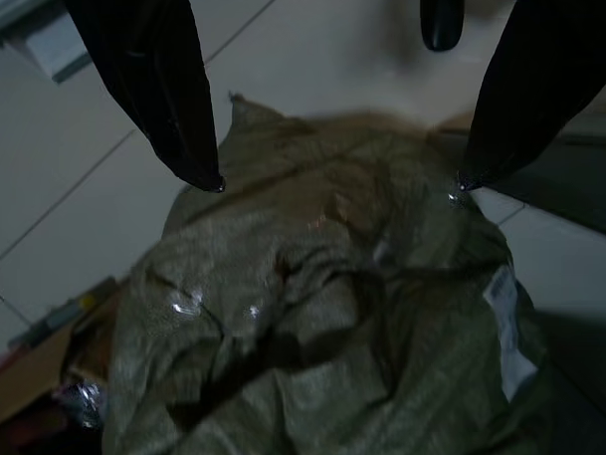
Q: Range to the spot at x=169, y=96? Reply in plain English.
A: From where the picture was taken, the spot at x=169, y=96 is about 7.4 cm away.
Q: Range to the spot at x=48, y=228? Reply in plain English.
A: From where the picture was taken, the spot at x=48, y=228 is about 79.8 cm away.
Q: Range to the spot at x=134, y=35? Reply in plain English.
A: From where the picture was taken, the spot at x=134, y=35 is about 6.5 cm away.
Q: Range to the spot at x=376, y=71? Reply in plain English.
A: From where the picture was taken, the spot at x=376, y=71 is about 73.1 cm away.
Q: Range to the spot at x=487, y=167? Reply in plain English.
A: From where the picture was taken, the spot at x=487, y=167 is about 10.2 cm away.
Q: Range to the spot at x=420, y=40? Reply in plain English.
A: From where the picture was taken, the spot at x=420, y=40 is about 70.9 cm away.
